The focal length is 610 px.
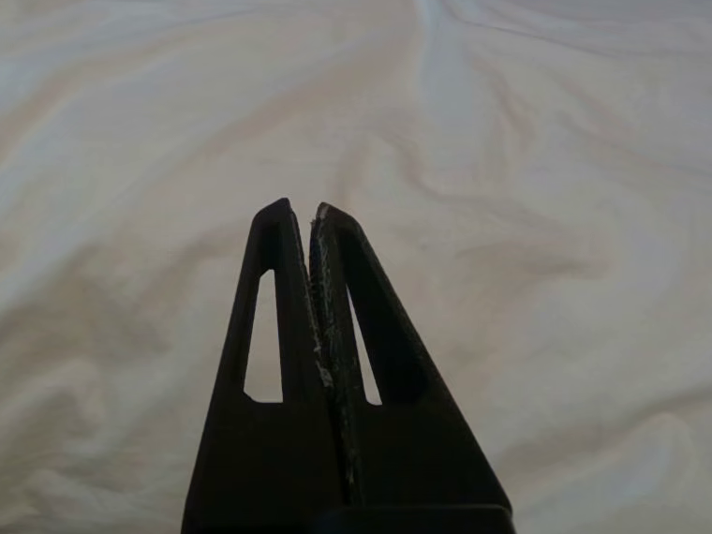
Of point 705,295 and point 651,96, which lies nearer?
point 705,295

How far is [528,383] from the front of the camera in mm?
252

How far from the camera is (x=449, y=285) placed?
276 mm

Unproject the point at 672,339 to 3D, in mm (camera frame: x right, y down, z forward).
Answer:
(129, 30, 273)

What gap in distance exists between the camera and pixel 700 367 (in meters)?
0.269

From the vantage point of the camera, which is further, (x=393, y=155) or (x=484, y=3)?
(x=484, y=3)

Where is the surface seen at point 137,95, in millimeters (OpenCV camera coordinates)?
(-123, -97, 323)

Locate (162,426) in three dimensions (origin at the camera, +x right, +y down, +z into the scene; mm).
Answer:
(-80, 66, 243)

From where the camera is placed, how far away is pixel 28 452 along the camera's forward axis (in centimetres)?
23.5

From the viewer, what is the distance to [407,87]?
0.350m

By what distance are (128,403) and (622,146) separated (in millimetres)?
275

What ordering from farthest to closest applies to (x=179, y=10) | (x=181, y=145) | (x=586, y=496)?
(x=179, y=10) > (x=181, y=145) > (x=586, y=496)

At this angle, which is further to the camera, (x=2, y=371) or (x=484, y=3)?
(x=484, y=3)

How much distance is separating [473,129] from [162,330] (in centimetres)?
19.2

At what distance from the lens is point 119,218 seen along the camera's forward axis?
0.272 meters

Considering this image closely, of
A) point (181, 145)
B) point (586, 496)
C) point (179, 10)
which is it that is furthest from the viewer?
point (179, 10)

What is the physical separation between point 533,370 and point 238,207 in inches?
5.68

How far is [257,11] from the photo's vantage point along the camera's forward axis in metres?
0.392

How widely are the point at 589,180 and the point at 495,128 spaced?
5.3cm

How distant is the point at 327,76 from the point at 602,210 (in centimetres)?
16.2

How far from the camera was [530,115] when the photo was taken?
13.37 inches

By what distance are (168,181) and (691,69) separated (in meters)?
0.308

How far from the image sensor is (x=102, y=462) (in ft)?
0.776
